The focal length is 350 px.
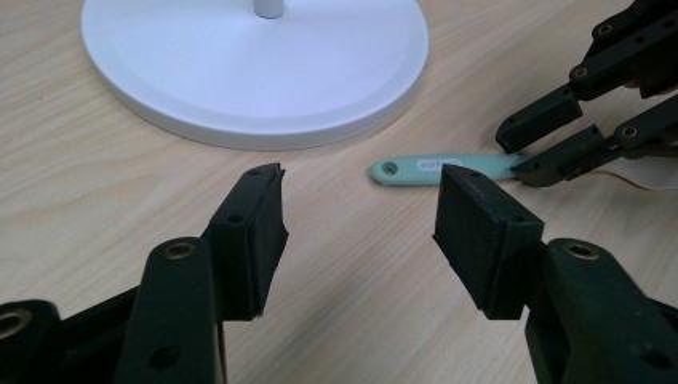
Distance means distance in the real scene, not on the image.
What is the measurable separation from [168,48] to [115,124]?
5.1 centimetres

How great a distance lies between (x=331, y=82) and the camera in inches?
7.62

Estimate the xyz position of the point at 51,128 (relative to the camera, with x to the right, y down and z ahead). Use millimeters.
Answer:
(-138, -31, 166)

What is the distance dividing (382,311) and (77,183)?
144 mm

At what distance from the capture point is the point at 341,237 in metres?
0.156

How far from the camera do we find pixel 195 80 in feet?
0.589

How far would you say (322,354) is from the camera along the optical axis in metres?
0.130

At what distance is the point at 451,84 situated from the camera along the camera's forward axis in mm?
222

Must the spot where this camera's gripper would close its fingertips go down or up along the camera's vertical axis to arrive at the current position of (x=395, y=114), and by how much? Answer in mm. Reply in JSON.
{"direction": "up", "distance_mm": 47}

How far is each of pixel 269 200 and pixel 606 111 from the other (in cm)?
24.8

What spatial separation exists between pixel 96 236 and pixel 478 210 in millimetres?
146

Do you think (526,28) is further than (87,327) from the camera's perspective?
Yes

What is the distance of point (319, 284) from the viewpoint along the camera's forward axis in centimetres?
14.3

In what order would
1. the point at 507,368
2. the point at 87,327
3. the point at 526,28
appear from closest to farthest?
the point at 87,327 < the point at 507,368 < the point at 526,28

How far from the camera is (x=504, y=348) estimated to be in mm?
140

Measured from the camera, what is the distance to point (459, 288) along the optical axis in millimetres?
150

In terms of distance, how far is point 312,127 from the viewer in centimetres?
17.3

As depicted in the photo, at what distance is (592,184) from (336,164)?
0.145 m

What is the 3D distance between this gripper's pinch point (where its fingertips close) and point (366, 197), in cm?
5.7

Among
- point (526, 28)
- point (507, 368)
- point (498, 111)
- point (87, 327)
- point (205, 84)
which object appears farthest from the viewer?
point (526, 28)

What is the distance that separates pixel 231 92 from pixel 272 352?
126 millimetres

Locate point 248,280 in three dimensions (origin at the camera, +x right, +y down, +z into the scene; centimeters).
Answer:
(-2.0, 2.0, 7.7)

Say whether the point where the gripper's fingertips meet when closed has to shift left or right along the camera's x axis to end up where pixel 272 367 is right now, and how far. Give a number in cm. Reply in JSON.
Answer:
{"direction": "left", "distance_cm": 3.4}

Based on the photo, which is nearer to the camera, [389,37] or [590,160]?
[590,160]

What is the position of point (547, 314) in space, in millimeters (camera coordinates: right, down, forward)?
(43, 25, 71)

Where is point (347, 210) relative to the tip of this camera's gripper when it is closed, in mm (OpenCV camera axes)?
(-6, 7, 52)

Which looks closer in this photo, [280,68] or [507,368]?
[507,368]
